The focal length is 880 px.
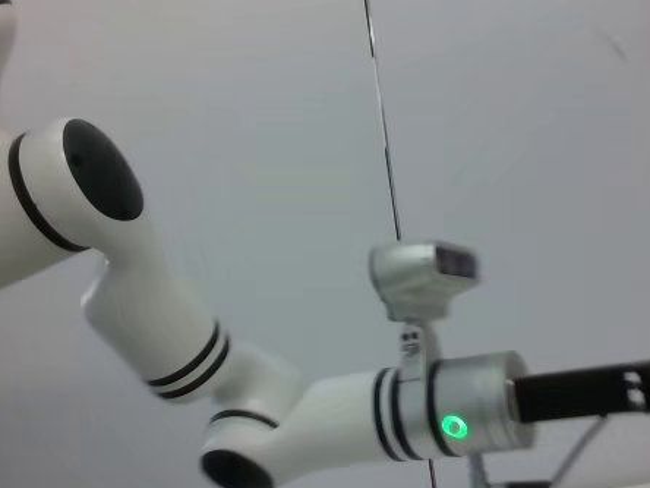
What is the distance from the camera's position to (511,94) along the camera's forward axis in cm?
87.4

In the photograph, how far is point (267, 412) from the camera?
59.6cm

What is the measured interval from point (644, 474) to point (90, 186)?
2.074 ft

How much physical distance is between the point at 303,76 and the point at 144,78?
15.6 cm

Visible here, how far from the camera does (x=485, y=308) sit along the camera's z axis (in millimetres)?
874

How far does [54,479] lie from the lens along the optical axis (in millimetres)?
872

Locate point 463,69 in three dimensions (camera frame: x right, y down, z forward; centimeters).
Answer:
(13.7, -17.2, 87.5)

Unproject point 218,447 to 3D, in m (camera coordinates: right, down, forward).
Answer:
(-0.070, 0.135, 0.590)

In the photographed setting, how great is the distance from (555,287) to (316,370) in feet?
0.822

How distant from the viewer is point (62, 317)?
87.9 cm

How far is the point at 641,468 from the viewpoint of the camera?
862 millimetres

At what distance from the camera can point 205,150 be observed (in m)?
0.882

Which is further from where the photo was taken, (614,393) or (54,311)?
(54,311)

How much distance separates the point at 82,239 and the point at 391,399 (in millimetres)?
213

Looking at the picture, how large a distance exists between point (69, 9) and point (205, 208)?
0.763ft

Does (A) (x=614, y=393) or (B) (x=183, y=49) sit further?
(B) (x=183, y=49)

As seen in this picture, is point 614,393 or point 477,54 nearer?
point 614,393

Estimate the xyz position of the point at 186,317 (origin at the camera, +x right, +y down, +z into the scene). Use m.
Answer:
(-0.087, 0.046, 0.558)

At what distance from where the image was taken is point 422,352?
1.852 feet

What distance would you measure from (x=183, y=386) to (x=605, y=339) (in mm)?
475

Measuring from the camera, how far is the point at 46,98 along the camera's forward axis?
0.878m
